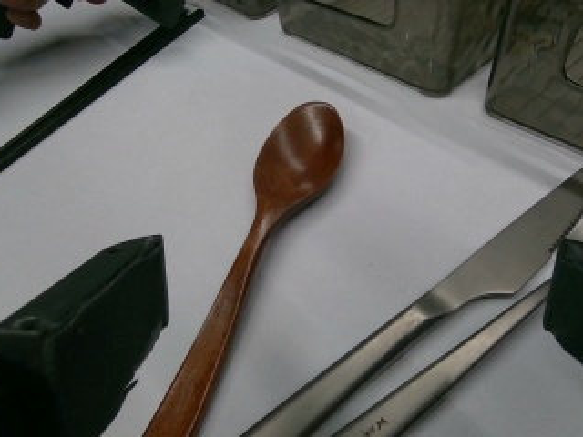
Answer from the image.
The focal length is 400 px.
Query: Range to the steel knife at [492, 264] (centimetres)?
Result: About 14.7 centimeters.
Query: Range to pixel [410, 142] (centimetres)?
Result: About 20.0 centimeters.
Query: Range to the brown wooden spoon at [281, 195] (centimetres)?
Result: About 17.8 centimeters.
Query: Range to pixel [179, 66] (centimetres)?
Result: About 29.3 centimeters.
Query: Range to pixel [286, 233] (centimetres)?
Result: About 17.7 centimeters.
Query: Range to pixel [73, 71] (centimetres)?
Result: About 31.5 centimeters.
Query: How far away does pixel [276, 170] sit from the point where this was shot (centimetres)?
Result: Close to 18.7 centimeters.
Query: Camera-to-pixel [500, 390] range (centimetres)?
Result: Depth: 12.0 centimeters.
